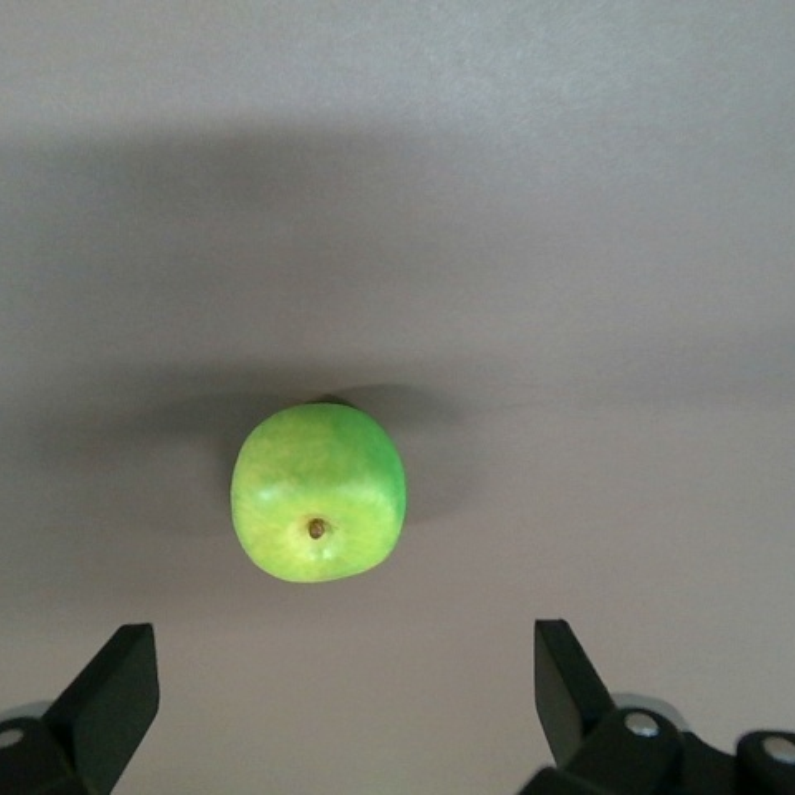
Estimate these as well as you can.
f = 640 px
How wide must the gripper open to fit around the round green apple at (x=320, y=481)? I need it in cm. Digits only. 7.6
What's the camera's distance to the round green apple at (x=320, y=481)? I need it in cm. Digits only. 26.5
